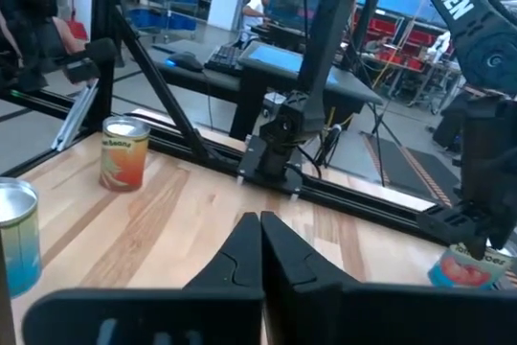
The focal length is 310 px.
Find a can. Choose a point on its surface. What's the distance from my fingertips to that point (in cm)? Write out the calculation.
Where the fingertips would meet: at (254, 227), depth ≈ 10.9 cm
Can: at (125, 129), depth ≈ 44.9 cm
Ahead = object depth - fingertip depth = 44.9 - 10.9 = 34.0 cm
Right of the fingertips ≈ -15.2 cm
Down from the fingertips ≈ -8.2 cm
Straight-line distance = √(ahead² + right² + down²) = √(34.0² + (-15.2)² + (-8.2)²) = 38.1 cm
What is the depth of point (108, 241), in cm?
39.4
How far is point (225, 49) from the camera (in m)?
1.30
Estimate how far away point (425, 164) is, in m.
3.58
